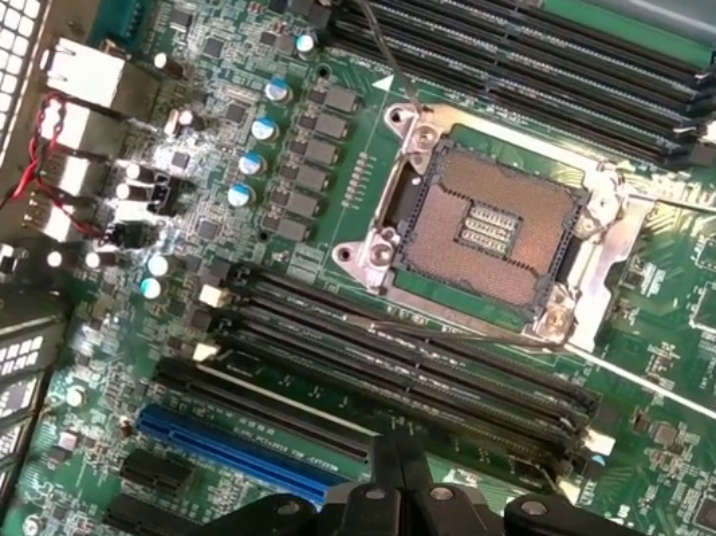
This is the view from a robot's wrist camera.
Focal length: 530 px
The camera's distance to the CPU socket near [492, 217] comes out to 7.8 in.
The image puts the spot at [248, 216] at a depth of 8.1 in.
Measured from the camera, the closer of the spot at [16, 130] and the spot at [128, 362] is the spot at [16, 130].
The z-distance from the camera to the spot at [219, 232] is 8.1 in.
The spot at [461, 40] appears at a camera distance of 7.6 in.
The distance from the camera to the spot at [378, 355] is 8.0 in.
The spot at [443, 432] is at a depth of 7.9 in.
